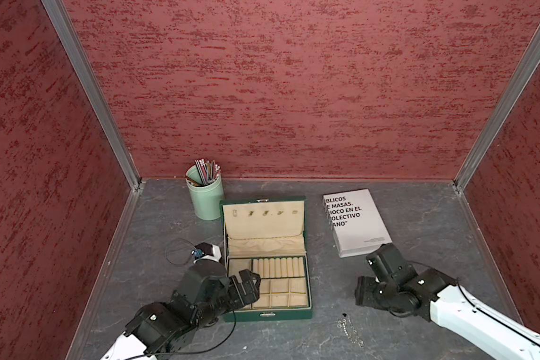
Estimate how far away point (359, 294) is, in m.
0.773
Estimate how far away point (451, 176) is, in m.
1.264
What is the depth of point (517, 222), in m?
0.983
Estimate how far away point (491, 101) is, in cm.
102.7
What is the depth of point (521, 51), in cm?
90.9
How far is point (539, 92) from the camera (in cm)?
90.0
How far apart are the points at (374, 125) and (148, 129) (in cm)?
72.6
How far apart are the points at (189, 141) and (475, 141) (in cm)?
95.1
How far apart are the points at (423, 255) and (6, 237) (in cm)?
105.6
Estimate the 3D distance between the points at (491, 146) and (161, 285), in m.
1.115
